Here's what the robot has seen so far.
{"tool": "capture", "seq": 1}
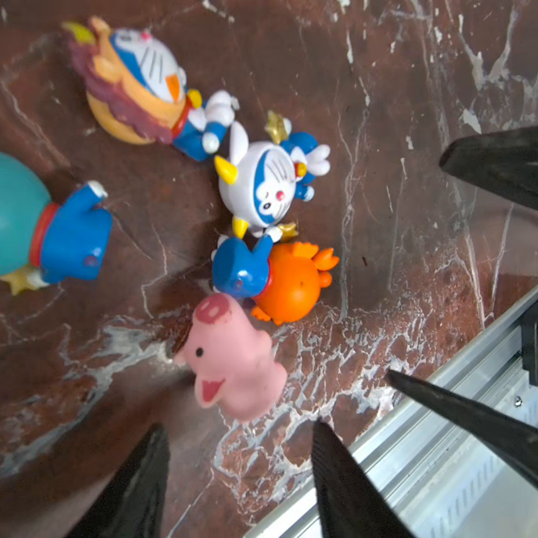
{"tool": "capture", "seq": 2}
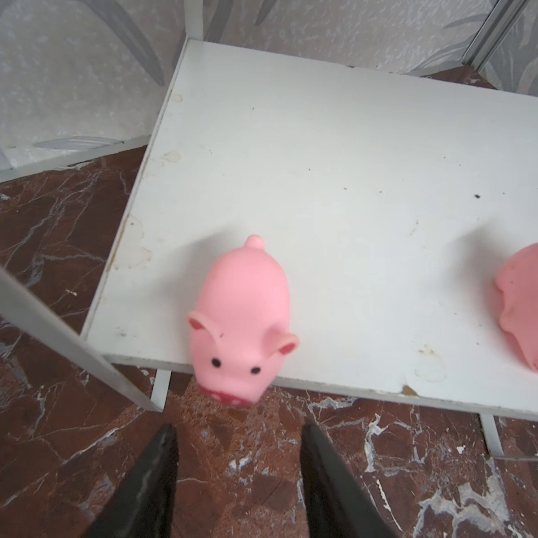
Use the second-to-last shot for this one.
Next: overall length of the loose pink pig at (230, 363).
Approximately 43 millimetres.

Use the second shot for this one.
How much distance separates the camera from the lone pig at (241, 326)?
87 millimetres or so.

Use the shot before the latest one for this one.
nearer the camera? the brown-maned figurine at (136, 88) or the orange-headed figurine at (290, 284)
the brown-maned figurine

